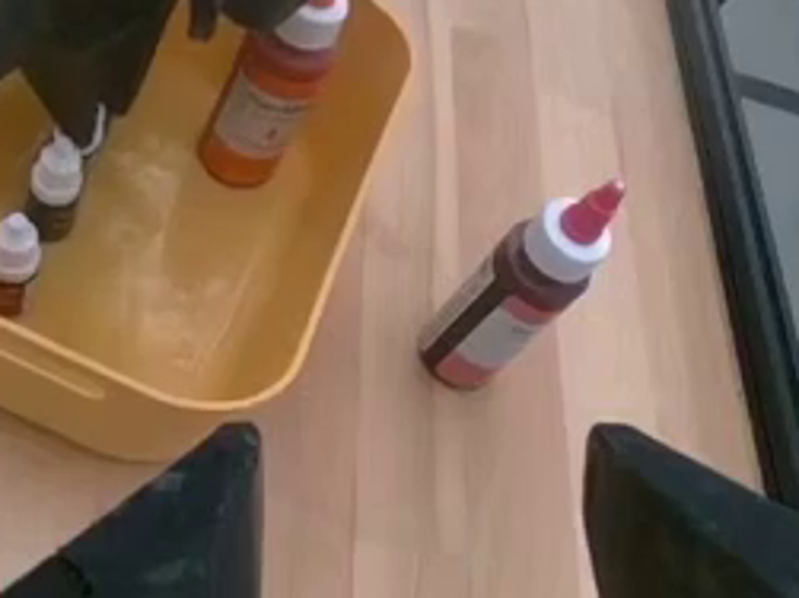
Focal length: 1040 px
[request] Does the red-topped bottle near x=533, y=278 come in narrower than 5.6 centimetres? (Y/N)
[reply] Y.
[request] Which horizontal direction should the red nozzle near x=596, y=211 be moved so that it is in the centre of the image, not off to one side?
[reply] Left.
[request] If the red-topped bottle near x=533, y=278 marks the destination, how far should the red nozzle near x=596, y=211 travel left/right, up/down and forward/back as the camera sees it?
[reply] Left 1.8 centimetres, down 2.2 centimetres and forward 1.9 centimetres.
